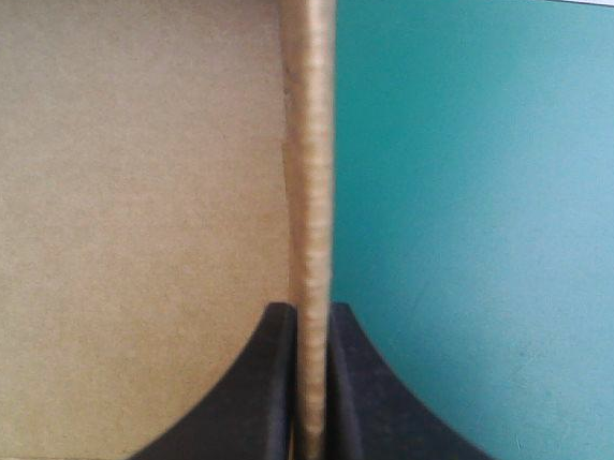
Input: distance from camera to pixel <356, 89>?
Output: ~49.2 cm
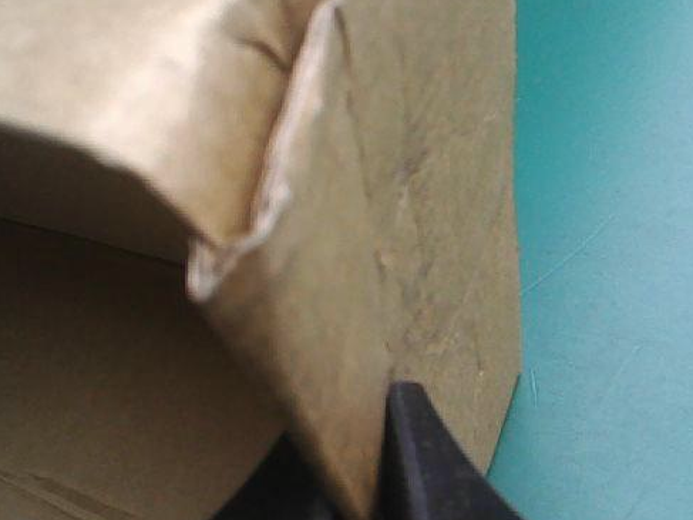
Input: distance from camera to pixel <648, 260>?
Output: ~24.8 cm
